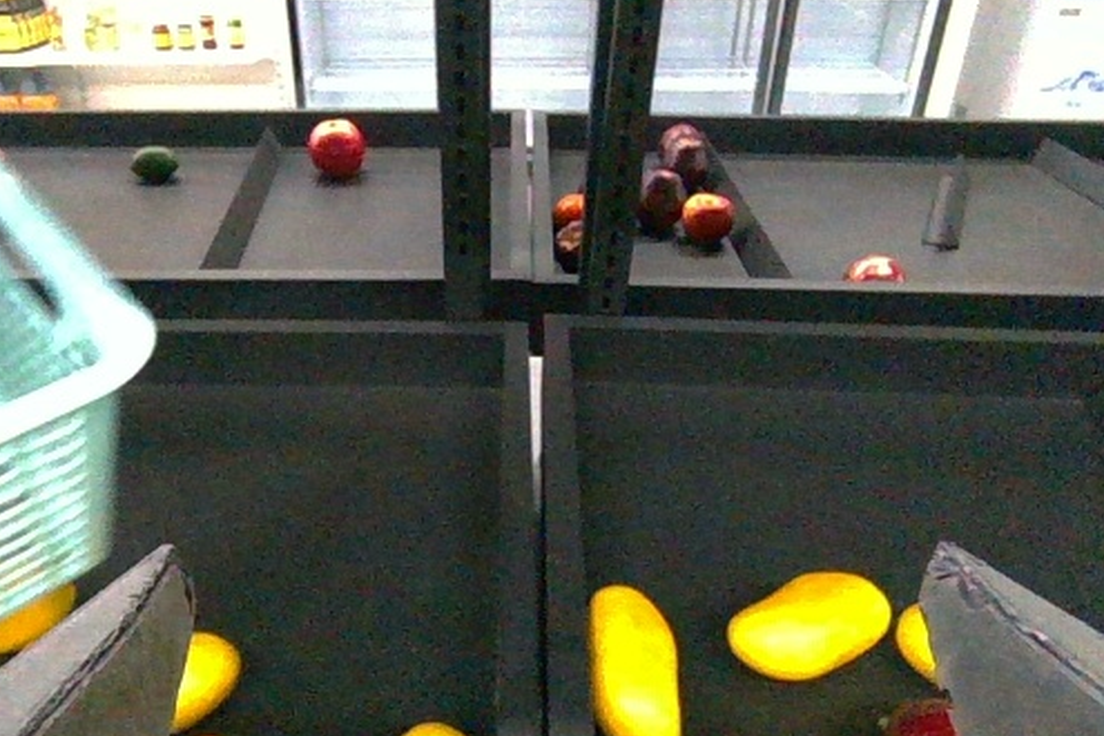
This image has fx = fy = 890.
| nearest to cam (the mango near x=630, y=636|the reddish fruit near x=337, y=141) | The mango |
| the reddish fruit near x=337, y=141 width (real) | 0.09m |
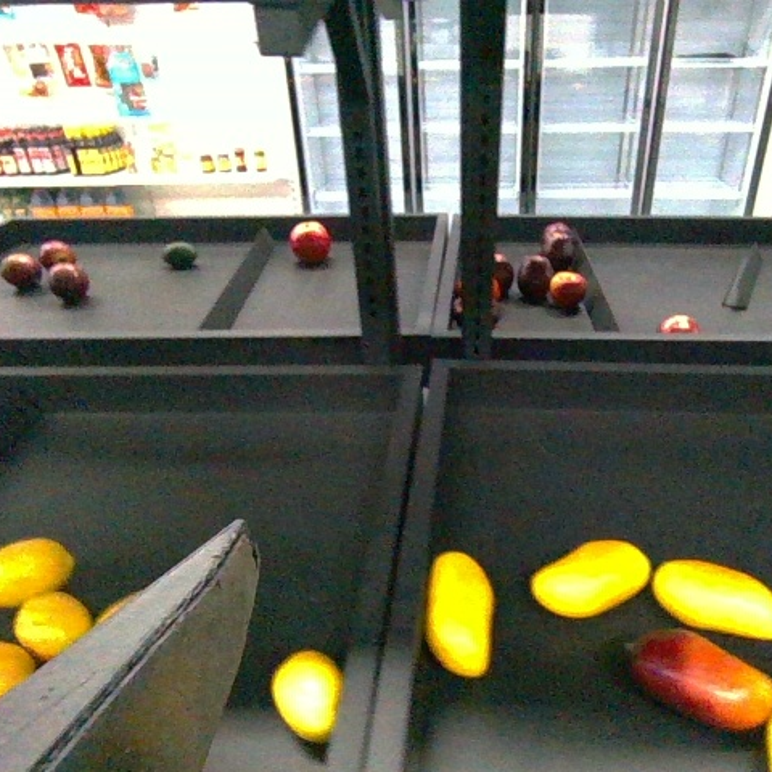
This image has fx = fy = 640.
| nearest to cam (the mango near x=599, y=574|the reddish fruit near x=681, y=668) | The reddish fruit |
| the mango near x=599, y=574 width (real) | 0.07m |
